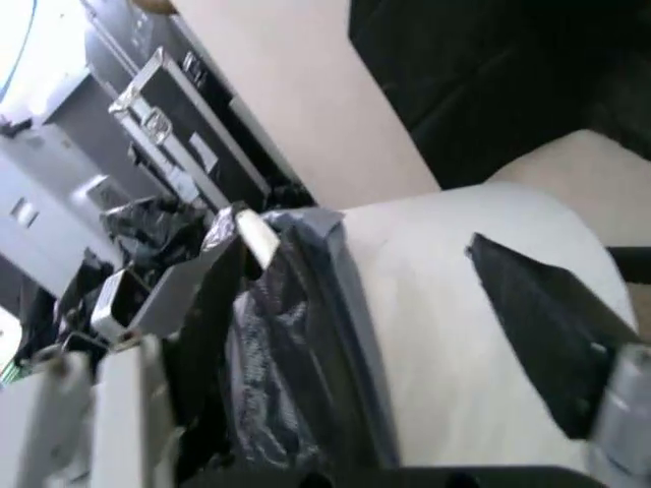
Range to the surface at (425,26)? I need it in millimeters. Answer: ~384 millimeters
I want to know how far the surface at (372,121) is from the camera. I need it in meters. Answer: ~0.588 meters
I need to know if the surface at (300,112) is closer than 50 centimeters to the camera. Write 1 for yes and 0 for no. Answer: 0
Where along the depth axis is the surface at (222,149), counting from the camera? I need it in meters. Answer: ~1.231 meters
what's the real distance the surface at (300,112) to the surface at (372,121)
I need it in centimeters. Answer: ~18.6 centimeters
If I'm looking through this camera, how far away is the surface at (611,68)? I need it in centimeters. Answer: ~29.7 centimeters
